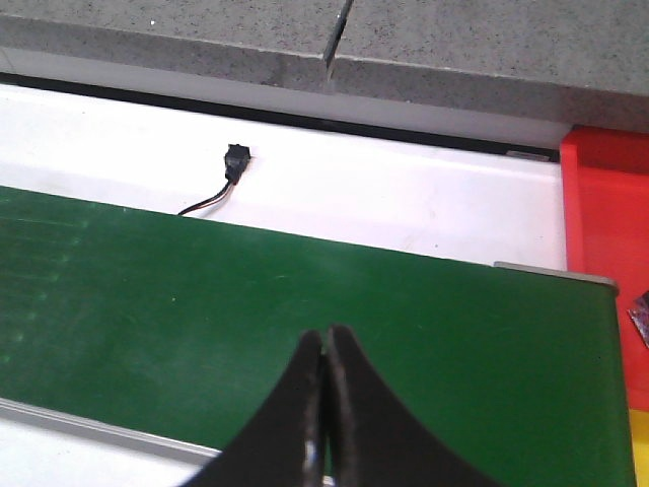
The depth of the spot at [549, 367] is 287 millimeters.
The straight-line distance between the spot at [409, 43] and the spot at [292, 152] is 146 millimeters.
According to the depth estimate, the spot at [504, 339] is 298 millimeters from the camera.
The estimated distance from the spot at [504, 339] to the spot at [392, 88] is 237 millimeters.
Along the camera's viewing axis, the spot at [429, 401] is 279 millimeters out.
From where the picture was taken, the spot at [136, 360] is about 298 millimeters away.
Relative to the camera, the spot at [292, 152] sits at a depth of 486 millimeters.
